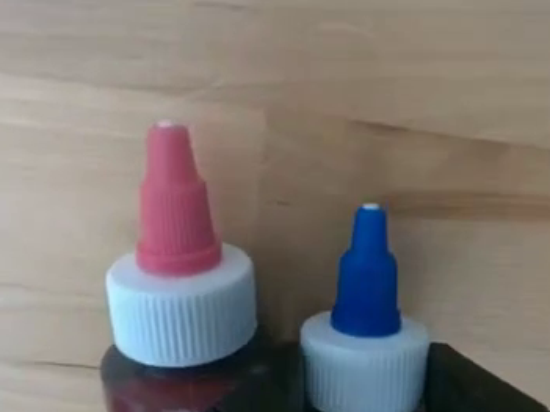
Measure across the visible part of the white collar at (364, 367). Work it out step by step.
True size ≈ 2.2 cm
Edges: (306, 363), (425, 373)
Size in pixels = √((425 − 306)² + (373 − 363)²) = 119 px
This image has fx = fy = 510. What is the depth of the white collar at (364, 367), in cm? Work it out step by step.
Distance from the camera = focal length × true size / size in pixels = 510 × 2.2 / 119 = 9.4 cm
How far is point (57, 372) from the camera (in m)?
0.120
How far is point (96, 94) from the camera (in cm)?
9.5
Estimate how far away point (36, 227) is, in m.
0.106
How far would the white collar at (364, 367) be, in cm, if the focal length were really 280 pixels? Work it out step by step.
Distance from the camera = focal length × true size / size in pixels = 280 × 2.2 / 119 = 5.2 cm
